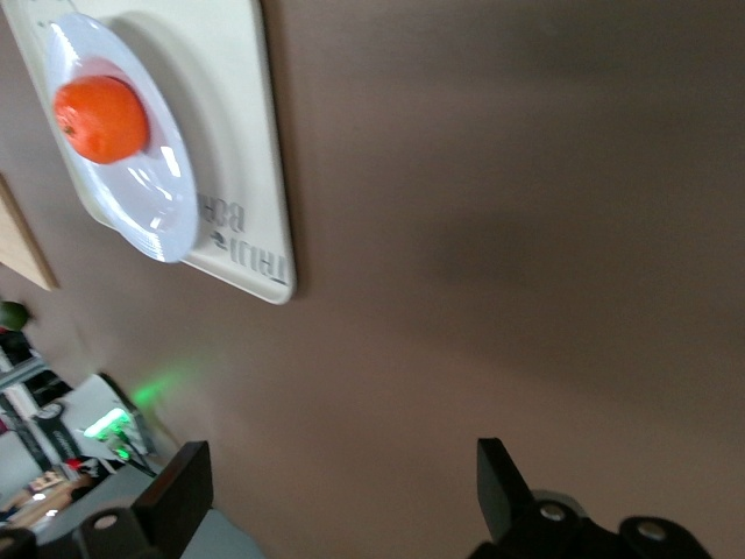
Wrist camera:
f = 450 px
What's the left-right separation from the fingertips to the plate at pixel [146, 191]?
Left 23.1 cm

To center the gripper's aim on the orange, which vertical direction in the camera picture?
Up

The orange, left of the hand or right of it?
Left

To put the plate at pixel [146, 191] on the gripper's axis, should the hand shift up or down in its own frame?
Up

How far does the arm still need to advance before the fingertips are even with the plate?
33.2 cm

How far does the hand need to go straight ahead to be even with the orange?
24.1 cm

